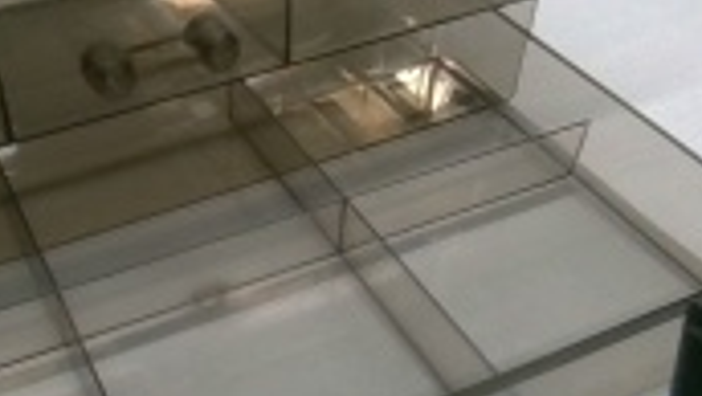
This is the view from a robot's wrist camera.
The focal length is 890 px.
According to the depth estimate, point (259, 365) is 199 millimetres from the camera.
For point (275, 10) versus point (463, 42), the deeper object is point (463, 42).
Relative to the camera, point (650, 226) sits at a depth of 248 millimetres.
